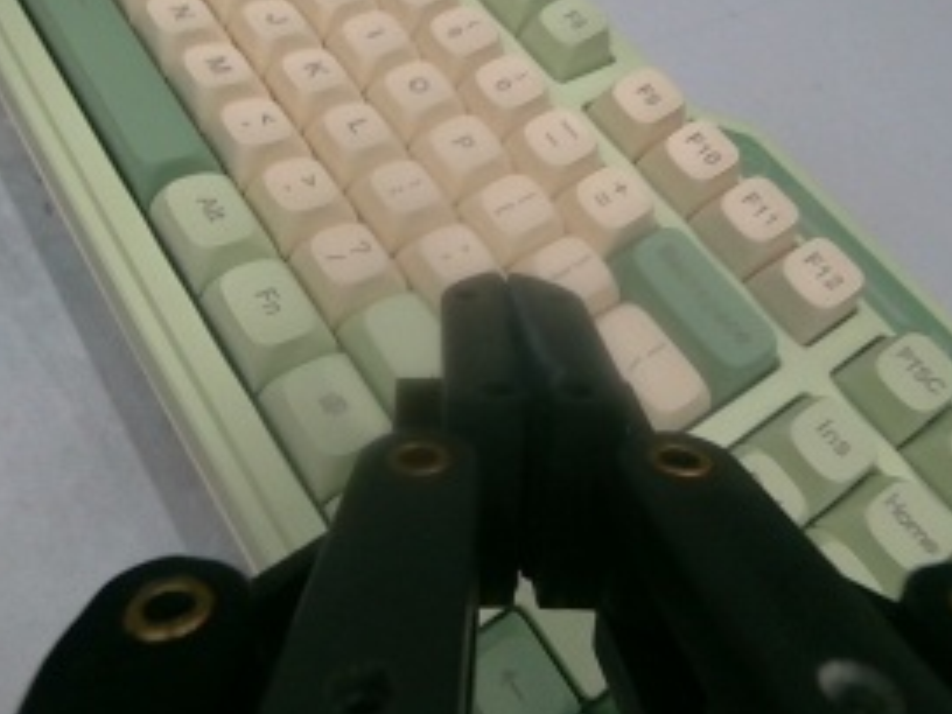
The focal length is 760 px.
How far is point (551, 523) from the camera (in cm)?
8.1
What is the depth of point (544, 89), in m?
0.175
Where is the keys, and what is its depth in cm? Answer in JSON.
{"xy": [439, 162], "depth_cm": 16.5}
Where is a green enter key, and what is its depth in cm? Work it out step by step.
Location: (691, 309)
Opposite edges: (640, 238), (754, 380)
Size in pixels = √((754 - 640)² + (380 - 238)²) = 182 px
Physical size ≈ 3.6 cm
Distance = focal length · physical size / size in pixels = 760 · 3.6 / 182 = 15.0 cm
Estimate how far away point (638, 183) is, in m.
0.171
